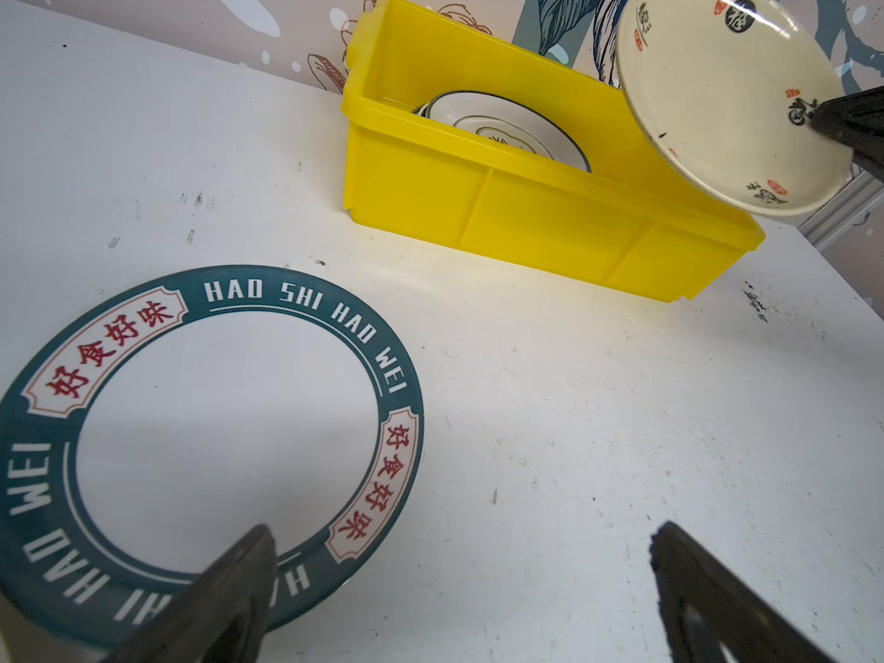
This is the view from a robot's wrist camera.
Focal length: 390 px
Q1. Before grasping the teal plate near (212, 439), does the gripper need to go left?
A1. Yes.

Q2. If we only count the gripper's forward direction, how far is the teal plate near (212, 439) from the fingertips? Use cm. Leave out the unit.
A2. 8.7

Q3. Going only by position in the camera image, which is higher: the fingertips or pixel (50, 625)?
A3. The fingertips.

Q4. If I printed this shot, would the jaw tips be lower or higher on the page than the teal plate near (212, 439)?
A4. Lower.

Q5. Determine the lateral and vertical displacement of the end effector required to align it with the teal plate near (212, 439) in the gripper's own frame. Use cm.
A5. 12.1 left, then 4.7 down

